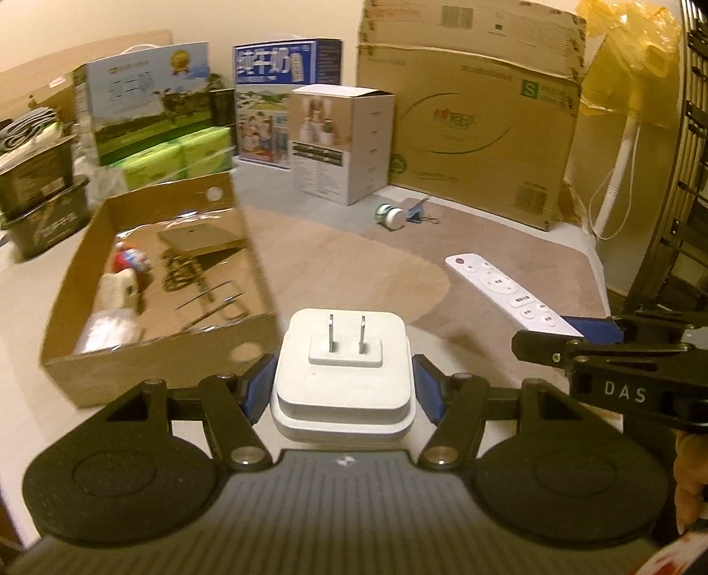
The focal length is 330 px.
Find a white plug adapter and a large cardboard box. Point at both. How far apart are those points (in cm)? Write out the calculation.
White plug adapter: pixel (343, 386), depth ≈ 12.0 cm
Large cardboard box: pixel (482, 130), depth ≈ 47.0 cm
Difference in the image plane ≈ 36.5 cm
Depth difference = 47.0 - 12.0 = 35.0 cm
Distance = √(difference in the image plane² + depth difference²) = √(36.5² + 35.0²) = 50.6 cm
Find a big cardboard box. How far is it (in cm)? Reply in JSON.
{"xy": [220, 346], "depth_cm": 23.0}
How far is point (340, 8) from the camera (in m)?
0.949
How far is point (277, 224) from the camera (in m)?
0.470
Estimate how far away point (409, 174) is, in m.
0.586
